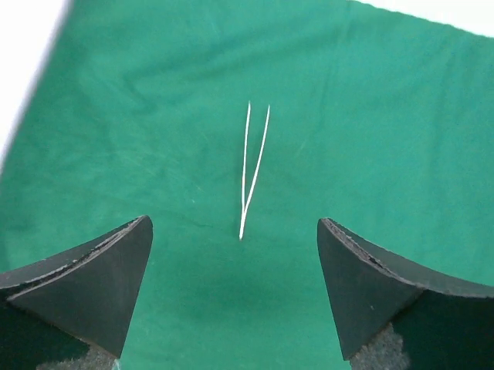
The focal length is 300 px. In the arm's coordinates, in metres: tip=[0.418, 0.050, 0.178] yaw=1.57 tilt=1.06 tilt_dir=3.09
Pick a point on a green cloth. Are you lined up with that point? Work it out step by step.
Green cloth: at (380, 95)
Going straight down, the gripper lands at: (228, 232)
Error right in the image ≈ 0.162 m
Error up in the image ≈ 0.149 m
Image right, in the arm's axes = (cos(yaw), sin(yaw)) = (cos(1.57), sin(1.57)) = (0.001, 1.000)
Image up, in the arm's axes = (-sin(yaw), cos(yaw)) = (-1.000, 0.001)
Move = error right × image right + error up × image up = 0.162 × (0.001, 1.000) + 0.149 × (-1.000, 0.001) = (-0.149, 0.162) m
New position = tip + move = (0.418, 0.050) + (-0.149, 0.162) = (0.269, 0.212) m
Distance to move = √((-0.149)² + 0.162²) = 0.220 m
Lined up (within 0.02 m)? 0.220 ≥ 0.02, so no
